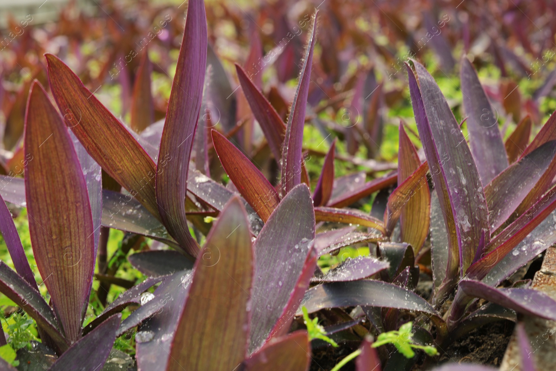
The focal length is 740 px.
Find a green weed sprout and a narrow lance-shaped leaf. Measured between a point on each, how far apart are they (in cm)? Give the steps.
Green weed sprout: at (403, 341), depth ≈ 31.0 cm
Narrow lance-shaped leaf: at (58, 212), depth ≈ 32.5 cm
Gap across the image ≈ 16.0 cm
Depth gap = 32.5 − 31.0 = 1.5 cm
Distance = √(gap across the image² + depth gap²) = √(16.0² + 1.5²) = 16.1 cm
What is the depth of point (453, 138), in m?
0.359
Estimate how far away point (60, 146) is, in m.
0.307
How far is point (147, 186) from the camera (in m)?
0.370
